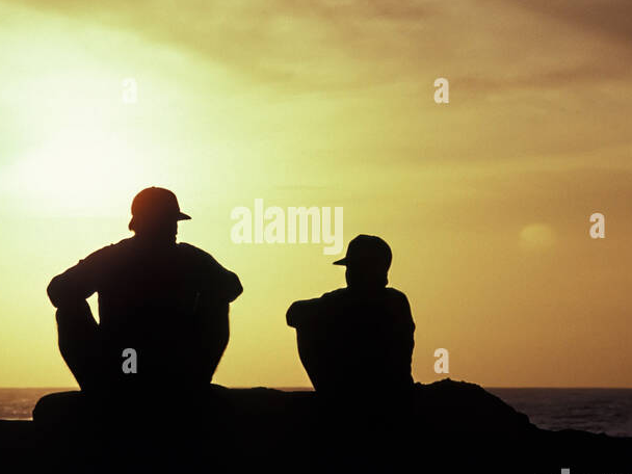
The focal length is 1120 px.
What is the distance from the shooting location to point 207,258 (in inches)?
253

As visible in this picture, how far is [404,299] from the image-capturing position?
7.14 metres

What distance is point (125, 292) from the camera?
6.21 meters

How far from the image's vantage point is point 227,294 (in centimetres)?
648

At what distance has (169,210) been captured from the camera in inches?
247

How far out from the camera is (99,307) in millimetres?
6269
